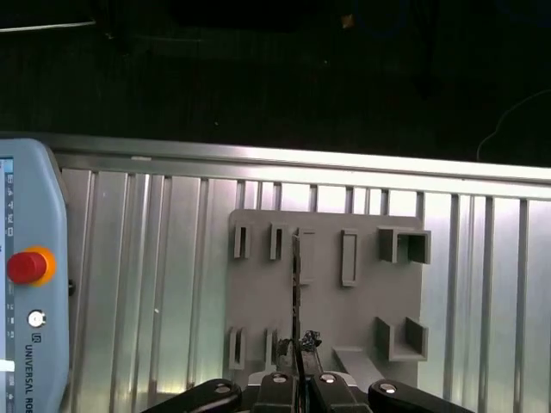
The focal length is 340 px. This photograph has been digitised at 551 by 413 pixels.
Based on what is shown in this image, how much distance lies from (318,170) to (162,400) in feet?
0.98

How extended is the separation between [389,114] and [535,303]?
0.94m

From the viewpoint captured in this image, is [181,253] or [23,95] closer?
[181,253]

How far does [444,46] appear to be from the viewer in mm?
1228

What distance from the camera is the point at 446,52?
122.7 cm

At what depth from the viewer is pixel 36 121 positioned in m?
1.15

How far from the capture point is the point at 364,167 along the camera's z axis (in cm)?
37.5

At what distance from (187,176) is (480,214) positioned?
327 millimetres

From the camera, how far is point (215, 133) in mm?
1169

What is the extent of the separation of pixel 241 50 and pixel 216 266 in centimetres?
102.7

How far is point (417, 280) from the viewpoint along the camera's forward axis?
366mm

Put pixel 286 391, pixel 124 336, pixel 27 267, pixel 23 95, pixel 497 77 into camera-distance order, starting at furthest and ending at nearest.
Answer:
pixel 497 77
pixel 23 95
pixel 124 336
pixel 27 267
pixel 286 391

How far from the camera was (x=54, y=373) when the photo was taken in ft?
1.03

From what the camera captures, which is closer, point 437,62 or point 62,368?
point 62,368

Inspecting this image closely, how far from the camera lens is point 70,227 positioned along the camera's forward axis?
0.36 metres

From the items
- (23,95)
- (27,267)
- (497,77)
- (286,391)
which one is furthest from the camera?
(497,77)

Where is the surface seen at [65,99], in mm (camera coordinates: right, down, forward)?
(-716, -385, 1160)

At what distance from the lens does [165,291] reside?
36.3 centimetres

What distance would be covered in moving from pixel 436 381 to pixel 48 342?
1.300 ft

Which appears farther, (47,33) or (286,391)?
(47,33)

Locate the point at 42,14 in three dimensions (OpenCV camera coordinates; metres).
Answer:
(-0.800, -0.681, 1.165)

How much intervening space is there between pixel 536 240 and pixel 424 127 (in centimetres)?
92.4

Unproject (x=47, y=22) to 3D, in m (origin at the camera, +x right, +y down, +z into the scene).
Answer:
(-0.782, -0.651, 1.165)
